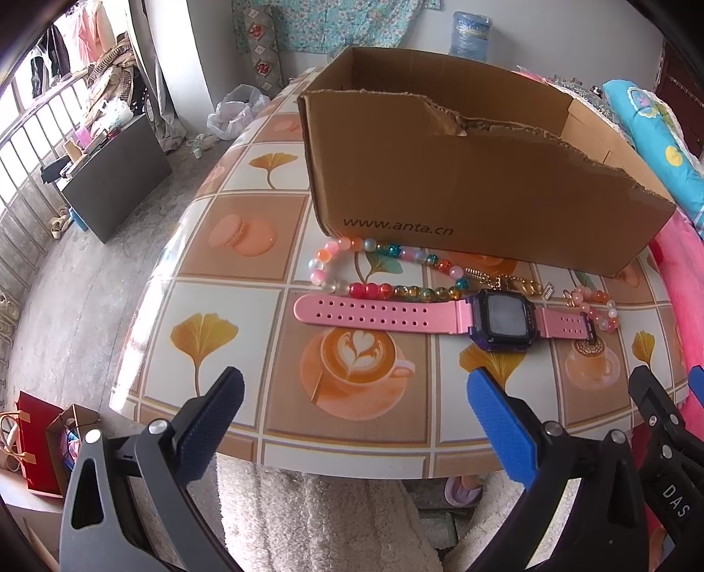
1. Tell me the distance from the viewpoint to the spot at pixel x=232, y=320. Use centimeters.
~16.9 centimeters
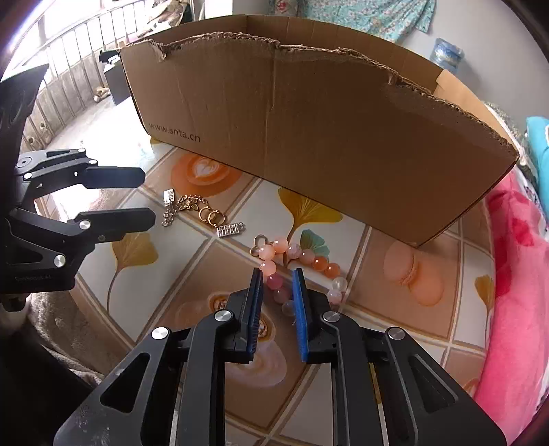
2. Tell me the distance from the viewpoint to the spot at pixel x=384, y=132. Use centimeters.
~8.9 centimeters
